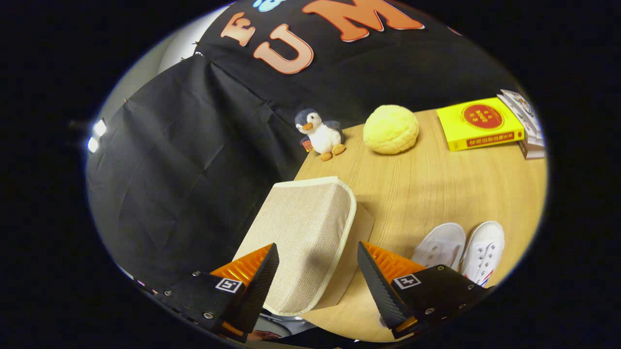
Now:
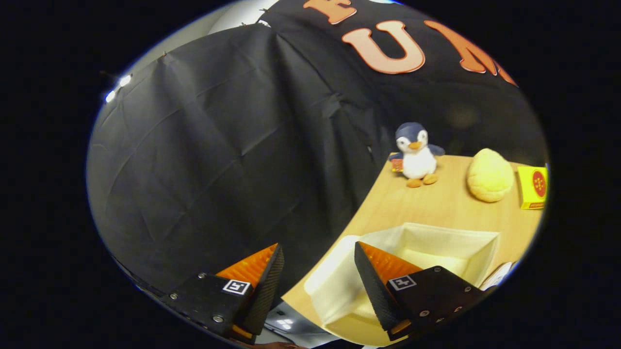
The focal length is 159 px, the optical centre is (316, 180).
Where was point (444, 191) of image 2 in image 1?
[353, 155]
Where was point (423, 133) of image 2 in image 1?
[312, 114]
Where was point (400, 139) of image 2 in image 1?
[296, 126]
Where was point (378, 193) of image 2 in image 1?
[306, 173]
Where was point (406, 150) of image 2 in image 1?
[306, 132]
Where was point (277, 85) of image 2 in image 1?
[218, 109]
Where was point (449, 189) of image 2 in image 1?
[357, 153]
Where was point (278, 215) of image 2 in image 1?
[245, 210]
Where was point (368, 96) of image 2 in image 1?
[289, 97]
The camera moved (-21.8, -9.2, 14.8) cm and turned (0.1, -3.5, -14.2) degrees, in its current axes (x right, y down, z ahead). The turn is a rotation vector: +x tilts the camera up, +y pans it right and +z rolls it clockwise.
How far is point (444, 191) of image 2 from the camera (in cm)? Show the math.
Match in image 1: (353, 155)
Lens distortion: too large to triangulate
Depth by eye ≈ 38.1 cm
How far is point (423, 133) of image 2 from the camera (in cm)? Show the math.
Match in image 1: (312, 114)
Lens distortion: too large to triangulate
Depth by eye ≈ 36.0 cm
